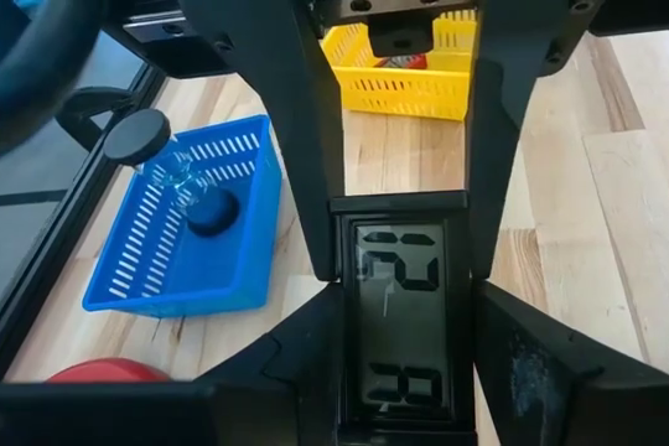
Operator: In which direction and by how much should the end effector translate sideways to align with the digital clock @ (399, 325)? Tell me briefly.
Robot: I'd say 0.004 m left.
